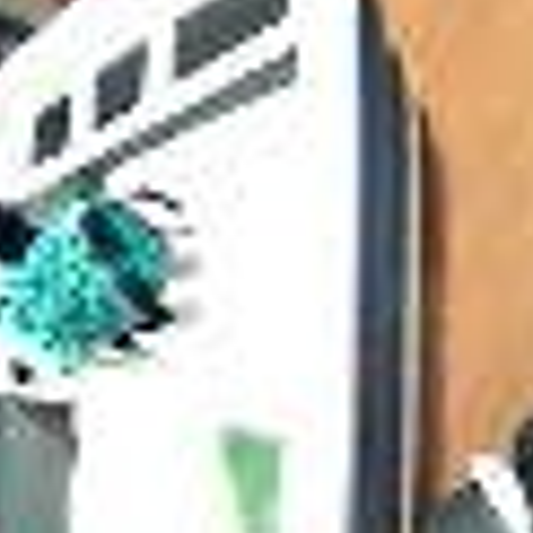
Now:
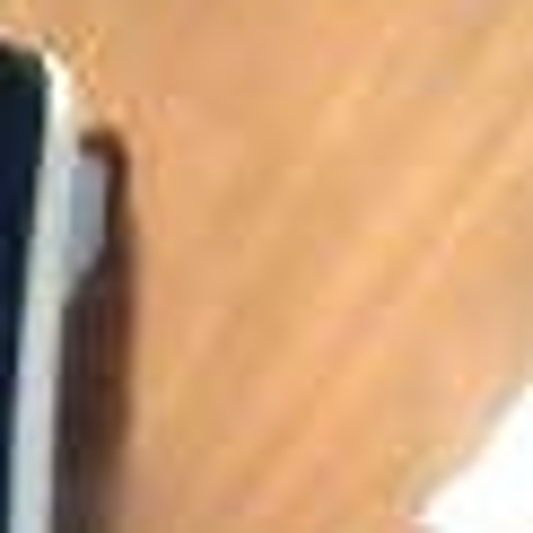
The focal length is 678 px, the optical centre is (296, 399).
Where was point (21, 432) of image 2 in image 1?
[408, 233]
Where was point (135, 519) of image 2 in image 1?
[451, 296]
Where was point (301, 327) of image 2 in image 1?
out of view
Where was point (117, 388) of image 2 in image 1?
[432, 230]
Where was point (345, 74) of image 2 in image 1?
out of view
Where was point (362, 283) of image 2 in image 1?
out of view
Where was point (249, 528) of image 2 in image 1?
out of view
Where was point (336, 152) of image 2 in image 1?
out of view
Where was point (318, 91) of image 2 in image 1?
out of view
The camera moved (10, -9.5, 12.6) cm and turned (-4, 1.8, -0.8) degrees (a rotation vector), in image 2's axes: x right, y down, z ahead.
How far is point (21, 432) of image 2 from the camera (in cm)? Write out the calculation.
Same point in image 1: (408, 233)
Lens distortion: too large to triangulate
Depth ~ 14.4 cm
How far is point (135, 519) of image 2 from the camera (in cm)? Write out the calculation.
Same point in image 1: (451, 296)
Lens distortion: small
Corrected for the turn = (451, 296) rotated by (4, -1.8, 0.8) degrees = (432, 250)
Disparity in x = 432 - 135 = 297 px
Pixels from centre = 432 - 296 = 136 px
Depth = (focal length * move right - pixels from centre * move ahead) / disparity = (678 * 10 - 136 * 12.6) / 297 = (6780 - 1713.6) / 297 = 5066.4 / 297 = 17.1 cm
